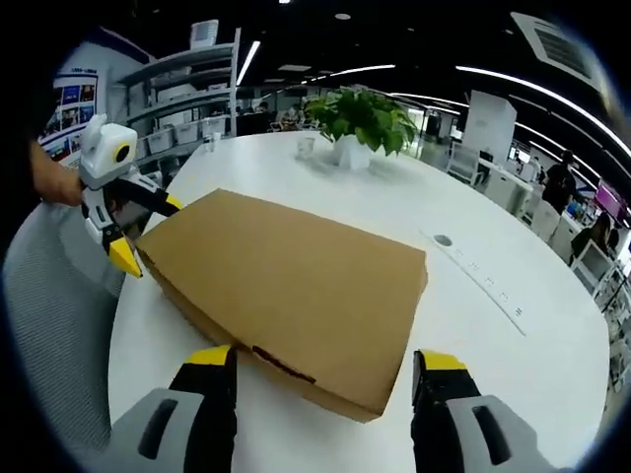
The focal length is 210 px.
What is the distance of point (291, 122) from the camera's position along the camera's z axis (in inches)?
183.92

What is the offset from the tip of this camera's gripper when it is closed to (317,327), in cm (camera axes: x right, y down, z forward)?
(-1.5, -1.3, -1.3)

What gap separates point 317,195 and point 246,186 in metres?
0.201

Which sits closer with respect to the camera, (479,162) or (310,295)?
(310,295)

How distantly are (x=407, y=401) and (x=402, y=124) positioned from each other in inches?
26.81

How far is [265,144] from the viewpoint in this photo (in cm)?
102.8

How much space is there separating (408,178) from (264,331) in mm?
735

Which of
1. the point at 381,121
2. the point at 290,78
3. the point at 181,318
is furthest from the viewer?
the point at 290,78

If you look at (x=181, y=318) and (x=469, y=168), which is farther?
(x=469, y=168)

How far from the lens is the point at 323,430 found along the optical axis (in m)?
0.133

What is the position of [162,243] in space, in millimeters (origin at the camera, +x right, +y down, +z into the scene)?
(-171, -10, 171)

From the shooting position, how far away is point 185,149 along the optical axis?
64.83 inches

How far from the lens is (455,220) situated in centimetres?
45.9

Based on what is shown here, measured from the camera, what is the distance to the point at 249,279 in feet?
0.459

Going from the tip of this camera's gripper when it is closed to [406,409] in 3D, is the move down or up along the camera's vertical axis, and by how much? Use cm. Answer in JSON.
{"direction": "down", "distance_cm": 9.4}

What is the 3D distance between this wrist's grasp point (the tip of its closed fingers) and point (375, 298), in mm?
35

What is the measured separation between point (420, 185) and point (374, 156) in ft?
1.261

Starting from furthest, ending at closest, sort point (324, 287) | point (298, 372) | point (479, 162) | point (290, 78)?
point (290, 78) > point (479, 162) > point (324, 287) > point (298, 372)

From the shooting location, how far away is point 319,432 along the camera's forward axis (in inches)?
5.17

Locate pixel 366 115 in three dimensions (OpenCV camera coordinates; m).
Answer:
(0.125, -0.416, 0.522)

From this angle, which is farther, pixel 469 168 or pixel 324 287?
pixel 469 168

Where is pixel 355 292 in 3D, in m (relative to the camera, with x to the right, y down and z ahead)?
(0.021, 0.026, 0.138)

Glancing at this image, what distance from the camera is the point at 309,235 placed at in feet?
0.609

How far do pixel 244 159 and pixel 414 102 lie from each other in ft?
20.168

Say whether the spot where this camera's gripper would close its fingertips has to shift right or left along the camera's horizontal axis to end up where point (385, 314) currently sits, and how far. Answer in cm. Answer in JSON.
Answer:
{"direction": "right", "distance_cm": 2.8}

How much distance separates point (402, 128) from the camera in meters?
0.531

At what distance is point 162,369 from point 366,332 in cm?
21.8
